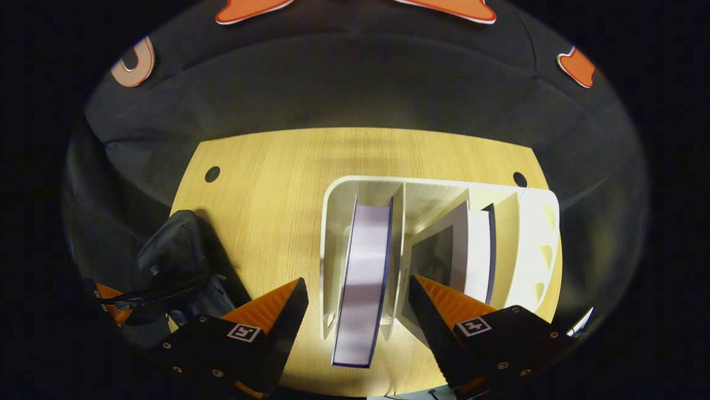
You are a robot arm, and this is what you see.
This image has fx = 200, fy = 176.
Work out how far pixel (273, 103) is from the camera's viewpoint. Use mm. Roughly is fine. Say it as you would aloud.
three hundred sixty-five millimetres

Distance to pixel (324, 74) exceeds distance to pixel (462, 195) by how much? Use mm. Roughly is fine. Say it as you would aloud.
seventy-three millimetres

How far away from the viewer does pixel (276, 106) sit? Use mm. Roughly is fine. Say it as you would aloud.
three hundred eighty-one millimetres

What depth does the camera see pixel (257, 135) at? Use mm. Roughly is fine. Say it as you would aloud.
four hundred seventy-six millimetres

Find the real distance, not the image one, between pixel (462, 195) and pixel (273, 103). Use mm. Roughly is fine. Say it as you would aloud.
four hundred nineteen millimetres

